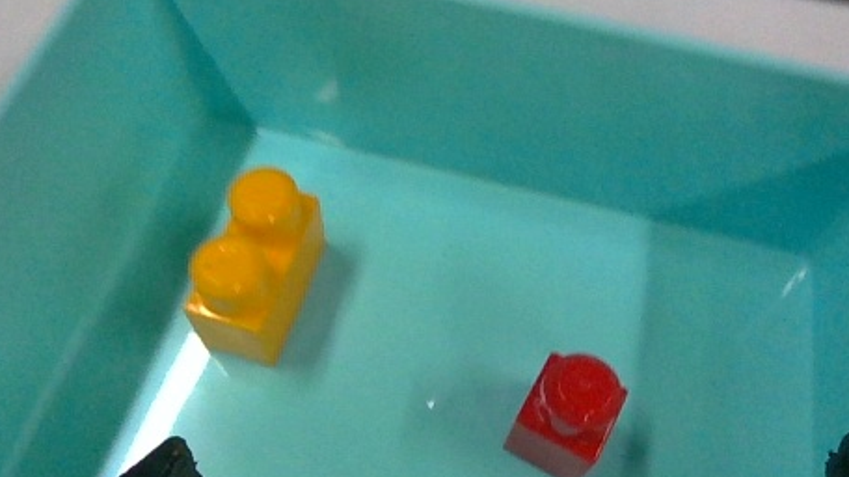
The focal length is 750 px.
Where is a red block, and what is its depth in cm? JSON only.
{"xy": [566, 412], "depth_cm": 24.4}
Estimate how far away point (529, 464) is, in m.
0.29
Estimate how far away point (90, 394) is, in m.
0.29
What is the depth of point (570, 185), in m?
0.34
